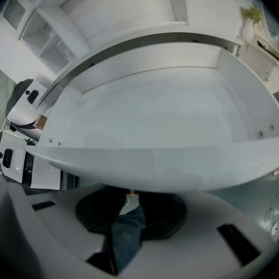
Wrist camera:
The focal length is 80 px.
Q: depth check: the point at (82, 95) beyond the point at (68, 120)?
A: yes
Q: Using depth, how far is the point at (148, 95) from the point at (116, 99)?
A: 9.0 centimetres
Q: What's the z-distance of the point at (116, 99) from the camera?
A: 21.0 centimetres
Q: How far off is the point at (68, 120) from the point at (132, 114)?
A: 24.5 centimetres
Q: How far is the point at (148, 95) from me, looking through this camera?
A: 18.7 centimetres
Q: What is the direct line distance between the point at (82, 95) and the point at (55, 142)?
A: 22.1 centimetres
